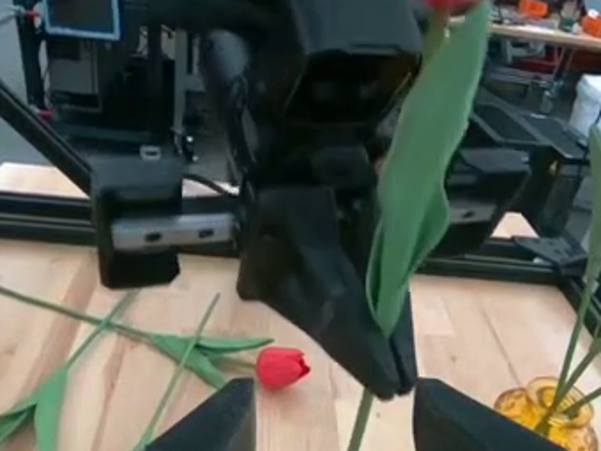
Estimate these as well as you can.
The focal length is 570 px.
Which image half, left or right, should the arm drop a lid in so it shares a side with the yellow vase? Right
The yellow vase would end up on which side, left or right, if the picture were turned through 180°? Left
